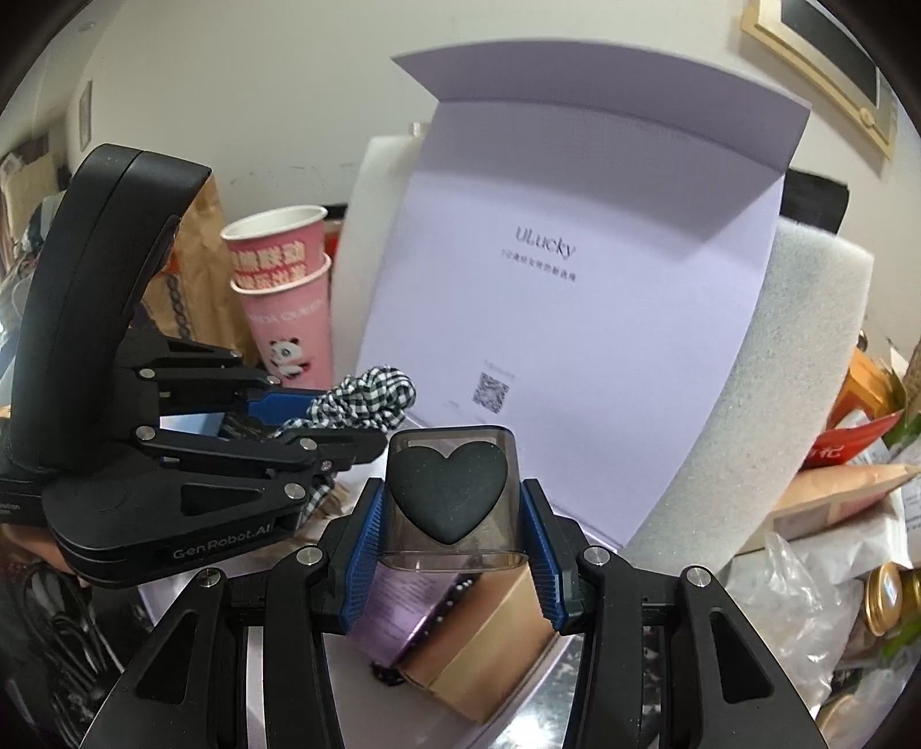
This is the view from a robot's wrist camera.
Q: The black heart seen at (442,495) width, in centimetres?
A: 3.2 cm.
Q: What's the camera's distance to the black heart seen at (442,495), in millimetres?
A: 97 mm.
